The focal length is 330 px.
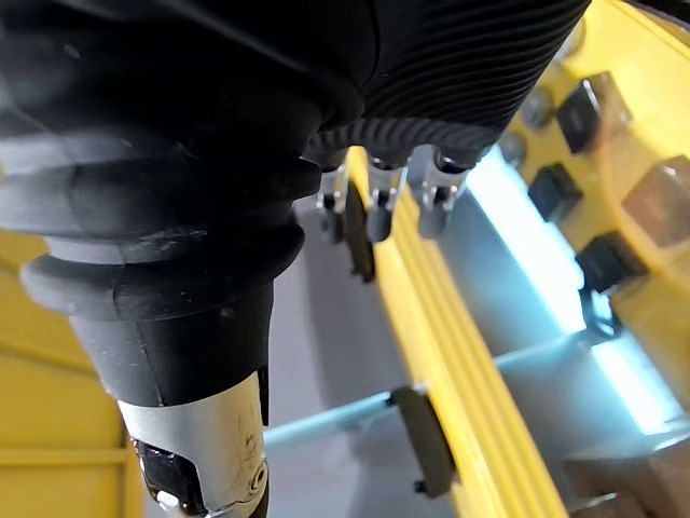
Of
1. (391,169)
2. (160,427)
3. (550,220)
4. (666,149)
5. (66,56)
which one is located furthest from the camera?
(550,220)

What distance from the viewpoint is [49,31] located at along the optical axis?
3.3 cm

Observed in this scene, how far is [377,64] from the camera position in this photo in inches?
2.63

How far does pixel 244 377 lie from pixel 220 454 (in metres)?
0.019

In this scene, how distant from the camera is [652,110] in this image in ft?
1.564

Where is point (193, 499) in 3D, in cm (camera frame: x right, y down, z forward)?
(-3.1, 4.9, 7.1)

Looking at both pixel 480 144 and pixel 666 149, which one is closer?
pixel 480 144

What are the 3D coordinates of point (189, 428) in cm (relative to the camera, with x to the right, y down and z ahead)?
(-2.9, 3.1, 6.4)

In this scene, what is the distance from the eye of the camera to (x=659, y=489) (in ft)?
1.210

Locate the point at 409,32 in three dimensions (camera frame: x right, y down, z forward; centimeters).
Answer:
(1.4, -4.6, 6.2)

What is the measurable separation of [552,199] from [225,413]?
82.7cm

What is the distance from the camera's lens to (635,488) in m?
0.399

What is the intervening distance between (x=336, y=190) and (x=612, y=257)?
0.694 metres

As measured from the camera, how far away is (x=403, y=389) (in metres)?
0.465

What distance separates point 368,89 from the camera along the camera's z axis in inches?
3.03

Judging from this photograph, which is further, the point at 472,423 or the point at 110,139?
the point at 472,423

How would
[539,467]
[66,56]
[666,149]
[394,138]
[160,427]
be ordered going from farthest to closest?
[666,149], [539,467], [394,138], [160,427], [66,56]

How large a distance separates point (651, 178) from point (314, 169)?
675 millimetres

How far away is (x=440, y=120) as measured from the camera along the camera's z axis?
93 millimetres

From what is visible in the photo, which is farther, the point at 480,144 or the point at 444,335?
the point at 444,335

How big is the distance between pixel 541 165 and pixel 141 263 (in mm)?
877

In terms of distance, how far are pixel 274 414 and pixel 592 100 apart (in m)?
1.126

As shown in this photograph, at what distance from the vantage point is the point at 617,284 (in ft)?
2.026
